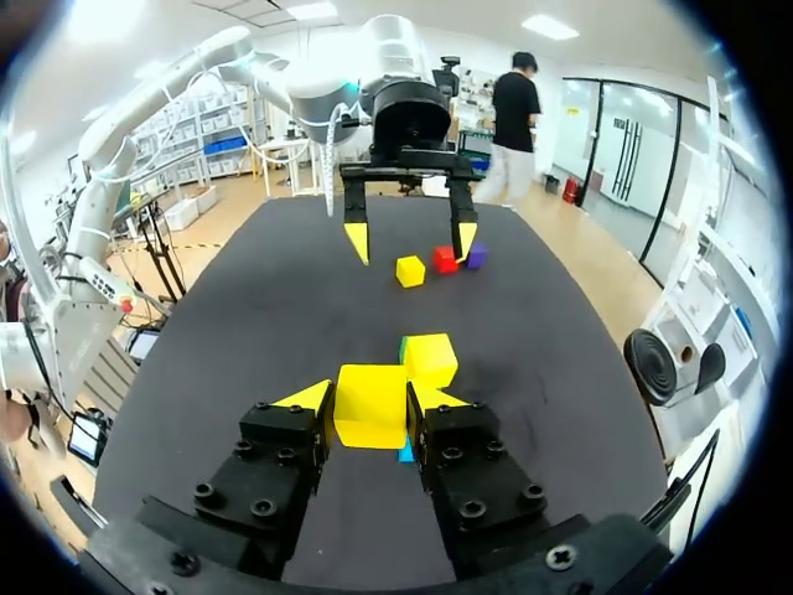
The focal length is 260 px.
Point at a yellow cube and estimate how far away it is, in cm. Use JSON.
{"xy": [411, 269], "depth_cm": 35.7}
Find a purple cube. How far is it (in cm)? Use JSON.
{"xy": [477, 254], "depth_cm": 39.8}
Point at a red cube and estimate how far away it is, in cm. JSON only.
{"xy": [444, 260], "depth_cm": 38.5}
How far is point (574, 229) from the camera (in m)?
2.523
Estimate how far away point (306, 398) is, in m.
0.088
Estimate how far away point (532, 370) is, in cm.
25.6
